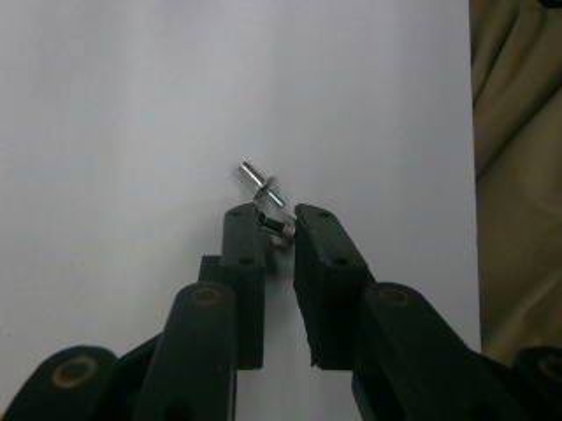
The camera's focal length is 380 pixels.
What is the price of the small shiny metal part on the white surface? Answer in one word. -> Unknown
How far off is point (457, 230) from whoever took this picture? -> 4.8 inches
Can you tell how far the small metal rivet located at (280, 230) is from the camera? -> 4.0 inches
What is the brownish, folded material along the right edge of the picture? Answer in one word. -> Fabric
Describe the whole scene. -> A black two-fingered gripper reaches in from the bottom of the picture over a plain white surface. A small shiny metal part is between its fingertips, and another lies on the surface just beyond them. Brownish fabric with folds runs down the right side.
